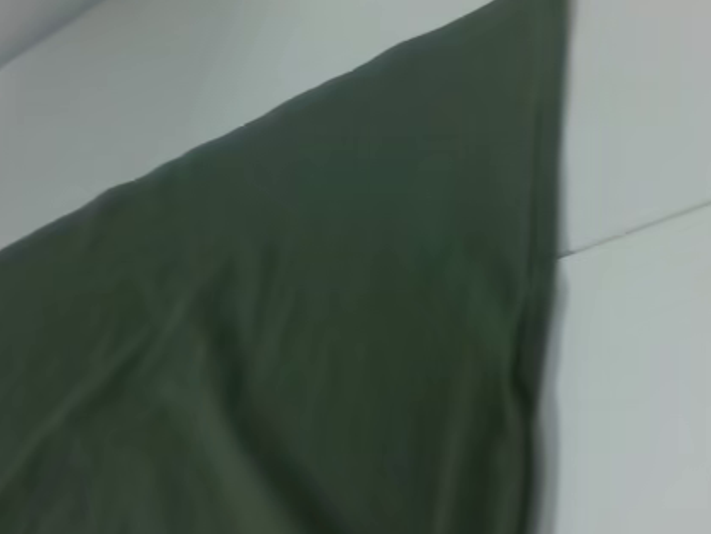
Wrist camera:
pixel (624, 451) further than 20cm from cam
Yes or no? Yes
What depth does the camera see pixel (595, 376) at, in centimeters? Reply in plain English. In this image, the depth of pixel (595, 376) is roughly 37.2cm.
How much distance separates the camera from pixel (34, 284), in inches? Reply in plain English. From the viewpoint of this photo, pixel (34, 284) is 28.0in away.
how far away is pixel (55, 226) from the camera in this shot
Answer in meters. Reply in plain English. Pixel (55, 226) sits 0.756m from the camera.
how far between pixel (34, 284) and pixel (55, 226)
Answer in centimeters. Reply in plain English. In the real scene, pixel (34, 284) and pixel (55, 226) are separated by 6.2cm, point to point.
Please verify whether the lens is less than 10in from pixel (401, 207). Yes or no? No
